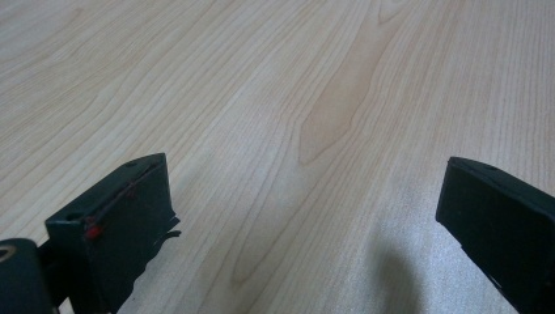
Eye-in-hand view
Operator: does the surface at (62,199) sit further than 8 inches away from the lens
Format: JSON
Robot: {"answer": false}
Operator: does the surface at (394,291) sit further than 8.8 inches away from the lens
Format: JSON
Robot: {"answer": false}
Operator: does the surface at (479,94) sit further than 4 inches away from the lens
Format: JSON
Robot: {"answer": true}
Operator: does the surface at (299,276) sit further than 6 inches away from the lens
Format: JSON
Robot: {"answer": false}
